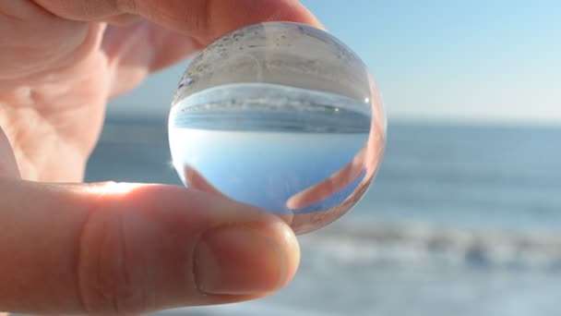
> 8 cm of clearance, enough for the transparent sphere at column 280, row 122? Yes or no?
Yes
